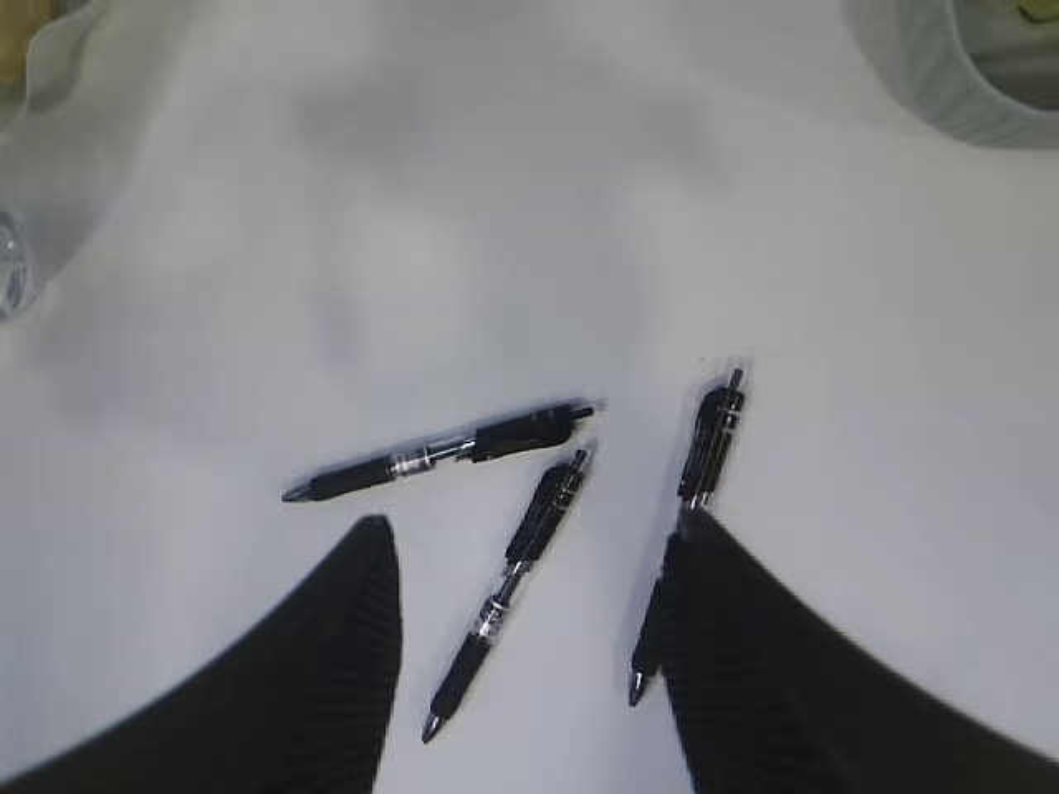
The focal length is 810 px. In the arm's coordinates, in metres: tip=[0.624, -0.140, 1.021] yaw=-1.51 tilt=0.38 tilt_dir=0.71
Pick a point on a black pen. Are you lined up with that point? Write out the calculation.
Black pen: pixel (722, 406)
Spot straight below the gripper: (642, 358)
Error right in the picture ≈ 0.034 m
Error up in the picture ≈ -0.017 m
Picture right, in the arm's axes = (cos(yaw), sin(yaw)) = (cos(-1.51), sin(-1.51)) = (0.061, -0.998)
Picture up, in the arm's axes = (-sin(yaw), cos(yaw)) = (0.998, 0.061)
Move = error right × picture right + error up × picture up = 0.034 × (0.061, -0.998) + (-0.017) × (0.998, 0.061) = (-0.015, -0.035) m
New position = tip + move = (0.624, -0.140) + (-0.015, -0.035) = (0.609, -0.175) m
Length of the move = √((-0.015)² + (-0.035)²) = 0.038 m
Lined up (within 0.02 m)? 0.038 ≥ 0.02, so no
